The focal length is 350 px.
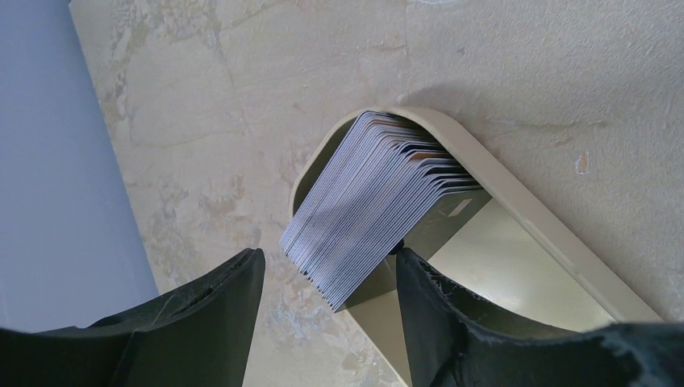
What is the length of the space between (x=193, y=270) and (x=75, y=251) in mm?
154

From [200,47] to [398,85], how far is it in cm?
17.1

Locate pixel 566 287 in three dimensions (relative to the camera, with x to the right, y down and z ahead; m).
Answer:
(0.101, 0.042, 0.158)

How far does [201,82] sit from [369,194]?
0.204 meters

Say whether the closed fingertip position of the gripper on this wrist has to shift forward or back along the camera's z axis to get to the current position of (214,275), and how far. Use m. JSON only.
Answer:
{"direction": "back", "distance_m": 0.042}

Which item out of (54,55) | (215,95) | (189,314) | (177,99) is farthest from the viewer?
(54,55)

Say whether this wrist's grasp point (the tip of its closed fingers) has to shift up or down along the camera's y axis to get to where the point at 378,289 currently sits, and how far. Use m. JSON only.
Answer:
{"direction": "down", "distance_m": 0.025}

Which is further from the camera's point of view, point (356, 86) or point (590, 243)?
point (356, 86)

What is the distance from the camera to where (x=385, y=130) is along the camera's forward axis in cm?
13.4

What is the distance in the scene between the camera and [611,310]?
126mm

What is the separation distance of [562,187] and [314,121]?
140 millimetres

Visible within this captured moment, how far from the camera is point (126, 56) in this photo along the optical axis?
32.6 cm

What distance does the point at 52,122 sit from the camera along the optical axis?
382 millimetres

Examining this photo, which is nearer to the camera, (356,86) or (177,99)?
(356,86)

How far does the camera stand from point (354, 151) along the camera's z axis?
0.139 metres

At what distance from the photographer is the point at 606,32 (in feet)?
0.429

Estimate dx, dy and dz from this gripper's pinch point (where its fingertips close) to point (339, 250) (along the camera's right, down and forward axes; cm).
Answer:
(0.5, -0.1, 0.6)

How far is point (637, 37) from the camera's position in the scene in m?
0.126

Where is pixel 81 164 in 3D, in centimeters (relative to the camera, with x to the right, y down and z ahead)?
(-30.8, -3.7, 39.8)

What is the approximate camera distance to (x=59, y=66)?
15.51 inches

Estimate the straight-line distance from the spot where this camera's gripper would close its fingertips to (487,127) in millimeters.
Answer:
95

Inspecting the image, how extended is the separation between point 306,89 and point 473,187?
125mm

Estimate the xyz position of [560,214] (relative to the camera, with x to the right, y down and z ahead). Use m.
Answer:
(0.095, 0.008, 0.153)

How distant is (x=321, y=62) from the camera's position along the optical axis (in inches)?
8.09

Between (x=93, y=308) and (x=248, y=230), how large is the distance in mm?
255

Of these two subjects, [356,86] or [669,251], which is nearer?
[669,251]

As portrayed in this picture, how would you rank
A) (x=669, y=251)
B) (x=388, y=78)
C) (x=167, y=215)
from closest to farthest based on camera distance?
(x=669, y=251) → (x=388, y=78) → (x=167, y=215)
